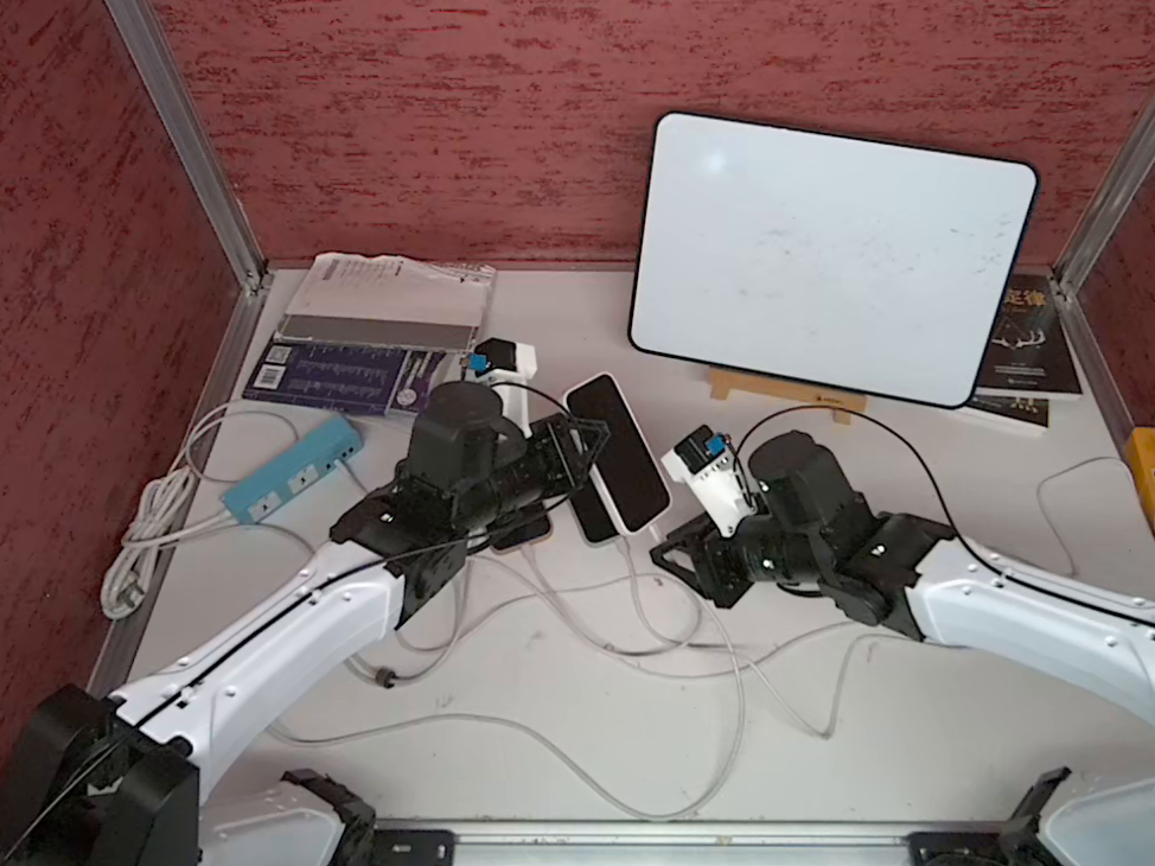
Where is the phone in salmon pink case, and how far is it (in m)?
(518, 530), 0.958 m
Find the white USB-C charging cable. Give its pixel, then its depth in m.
(732, 769), 0.799 m
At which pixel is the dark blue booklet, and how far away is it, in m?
(376, 377), 1.069 m
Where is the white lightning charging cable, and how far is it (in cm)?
(836, 708), 85.7 cm
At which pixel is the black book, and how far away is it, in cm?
(1026, 367), 109.1 cm
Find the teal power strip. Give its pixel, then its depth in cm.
(250, 500), 95.1 cm
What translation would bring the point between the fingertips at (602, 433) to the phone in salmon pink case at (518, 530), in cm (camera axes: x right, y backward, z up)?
-9.7, -13.8, -12.2
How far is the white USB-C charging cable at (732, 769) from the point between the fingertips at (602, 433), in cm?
33.3
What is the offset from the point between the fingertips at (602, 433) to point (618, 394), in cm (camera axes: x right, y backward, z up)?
1.5, -2.4, 3.6
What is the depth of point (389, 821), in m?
0.79
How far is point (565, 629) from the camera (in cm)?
90.2
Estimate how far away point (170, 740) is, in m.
0.43
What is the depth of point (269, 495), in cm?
96.2
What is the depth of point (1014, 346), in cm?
111.8
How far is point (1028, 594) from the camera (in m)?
0.54
